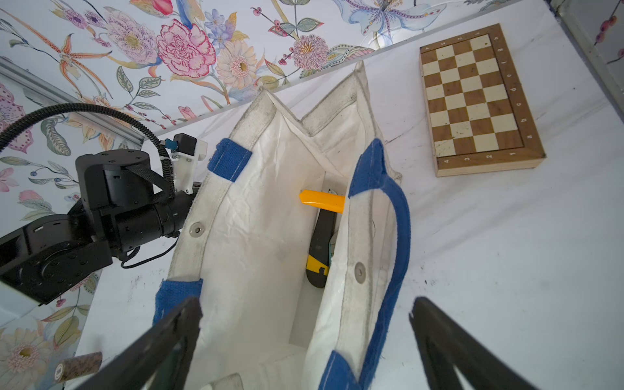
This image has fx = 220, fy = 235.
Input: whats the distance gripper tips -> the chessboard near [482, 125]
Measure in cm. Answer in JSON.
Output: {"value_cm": 37.7}
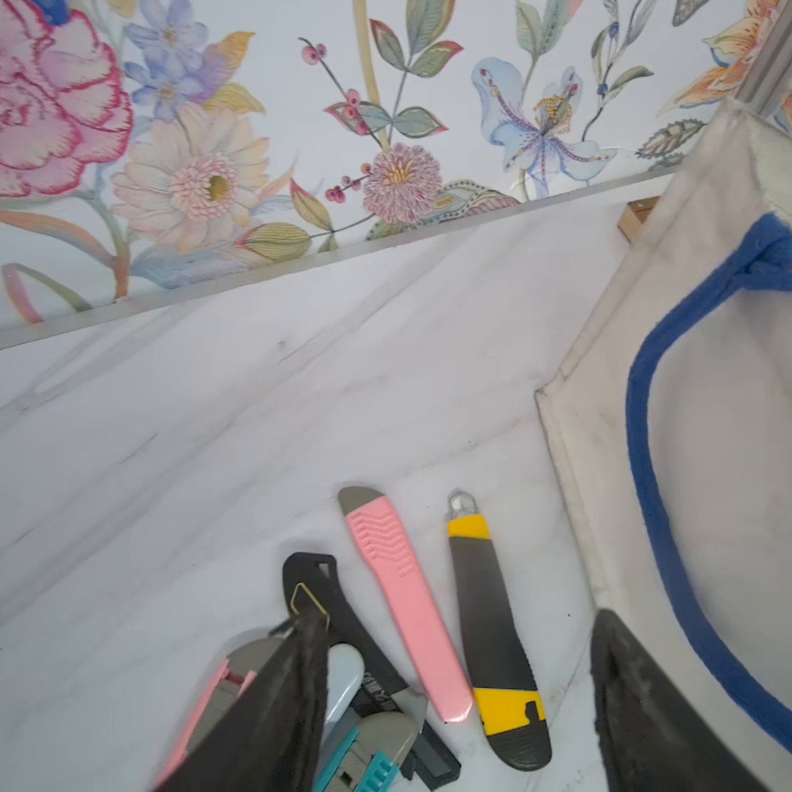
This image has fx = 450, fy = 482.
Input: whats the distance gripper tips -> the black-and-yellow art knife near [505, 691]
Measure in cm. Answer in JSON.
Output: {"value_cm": 22.0}
